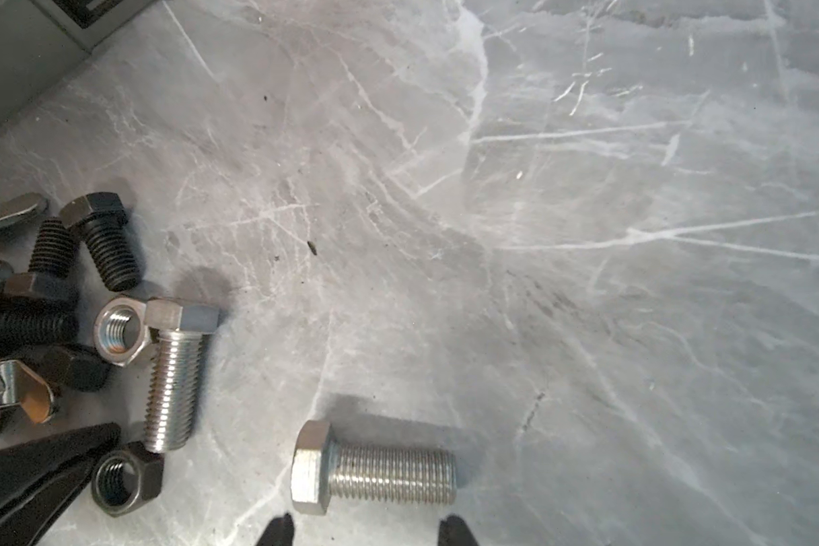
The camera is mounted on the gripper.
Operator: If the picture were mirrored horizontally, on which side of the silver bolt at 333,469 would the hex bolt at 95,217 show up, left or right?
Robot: right
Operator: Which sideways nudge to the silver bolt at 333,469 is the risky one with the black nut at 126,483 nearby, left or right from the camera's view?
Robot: left
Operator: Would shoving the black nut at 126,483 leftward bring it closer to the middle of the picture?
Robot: no
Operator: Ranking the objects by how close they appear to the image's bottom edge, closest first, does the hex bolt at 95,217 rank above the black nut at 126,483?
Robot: no
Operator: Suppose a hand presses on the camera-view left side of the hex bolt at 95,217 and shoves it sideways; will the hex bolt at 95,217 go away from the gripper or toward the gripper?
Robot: toward the gripper
